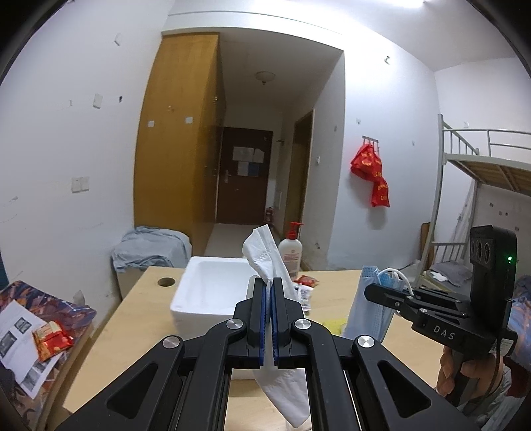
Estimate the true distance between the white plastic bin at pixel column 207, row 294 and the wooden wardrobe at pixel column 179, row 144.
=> Estimated: 1.554 m.
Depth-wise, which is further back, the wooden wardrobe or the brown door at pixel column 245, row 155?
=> That would be the brown door.
